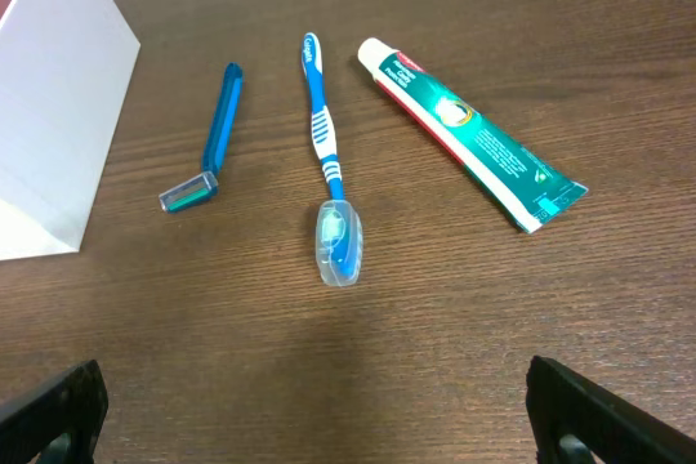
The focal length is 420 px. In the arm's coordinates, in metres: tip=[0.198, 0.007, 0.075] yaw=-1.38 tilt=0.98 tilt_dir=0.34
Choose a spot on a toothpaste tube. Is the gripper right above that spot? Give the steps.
Toothpaste tube: pixel (534, 192)
Spot straight below the gripper: (349, 424)
Offset right in the picture ≈ 0.090 m
Offset up in the picture ≈ 0.096 m
Picture right, in the arm's axes = (cos(yaw), sin(yaw)) = (cos(-1.38), sin(-1.38)) = (0.190, -0.982)
Picture up, in the arm's axes = (-sin(yaw), cos(yaw)) = (0.982, 0.190)
Move = offset right · picture right + offset up · picture up = 0.090 · (0.190, -0.982) + 0.096 · (0.982, 0.190) = (0.111, -0.070) m
Target = tip + move = (0.198, 0.007) + (0.111, -0.070) = (0.309, -0.063) m
Length of the move = √(0.111² + (-0.070)²) = 0.131 m
Lined up (within 0.02 m)? 0.131 ≥ 0.02, so no
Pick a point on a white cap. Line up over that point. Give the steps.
White cap: pixel (374, 50)
Spot straight below the gripper: (349, 424)
Offset right in the picture ≈ 0.026 m
Offset up in the picture ≈ 0.197 m
Picture right, in the arm's axes = (cos(yaw), sin(yaw)) = (cos(-1.38), sin(-1.38)) = (0.190, -0.982)
Picture up, in the arm's axes = (-sin(yaw), cos(yaw)) = (0.982, 0.190)
Move = offset right · picture right + offset up · picture up = 0.026 · (0.190, -0.982) + 0.197 · (0.982, 0.190) = (0.198, 0.012) m
Target = tip + move = (0.198, 0.007) + (0.198, 0.012) = (0.396, 0.019) m
Length of the move = √(0.198² + 0.012²) = 0.198 m
Lined up to begin with (within 0.02 m)? 0.198 ≥ 0.02, so no
